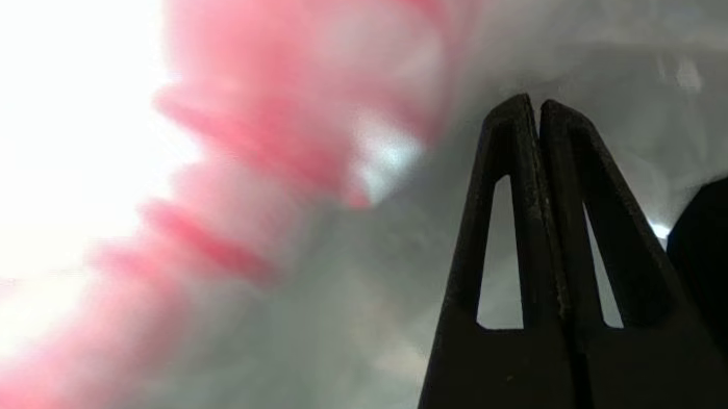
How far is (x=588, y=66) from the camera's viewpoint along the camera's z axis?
13.8 centimetres

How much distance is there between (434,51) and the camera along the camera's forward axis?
0.465 feet

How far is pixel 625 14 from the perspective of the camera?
13.4cm

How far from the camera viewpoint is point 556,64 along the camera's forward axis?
0.457ft

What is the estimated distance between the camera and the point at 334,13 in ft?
0.46

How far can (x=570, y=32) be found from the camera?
0.450 feet

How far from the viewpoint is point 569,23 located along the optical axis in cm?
13.7
